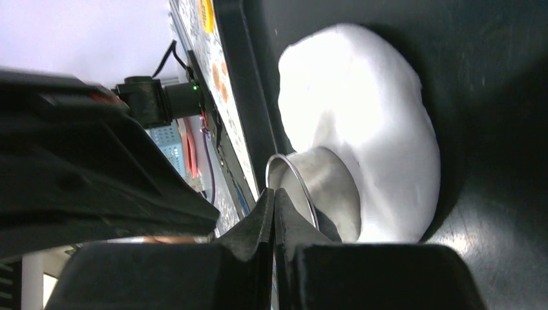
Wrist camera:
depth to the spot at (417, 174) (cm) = 11.0
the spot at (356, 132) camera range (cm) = 13.5
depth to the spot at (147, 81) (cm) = 45.9
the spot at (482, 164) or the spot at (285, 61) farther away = spot at (285, 61)
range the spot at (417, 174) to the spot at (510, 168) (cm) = 2.9
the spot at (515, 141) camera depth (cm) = 8.6
